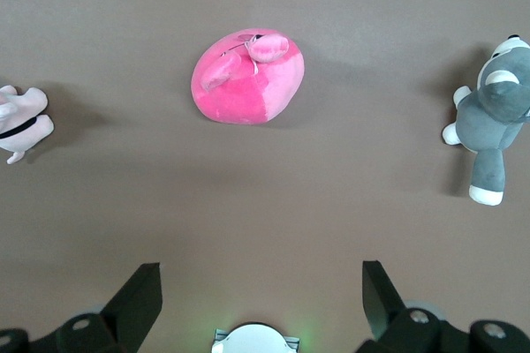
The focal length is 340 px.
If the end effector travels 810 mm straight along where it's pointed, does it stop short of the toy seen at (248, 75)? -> No.
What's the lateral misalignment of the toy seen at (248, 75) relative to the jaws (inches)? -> Left by 1.4 in.
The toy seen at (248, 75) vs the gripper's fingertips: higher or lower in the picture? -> Higher.
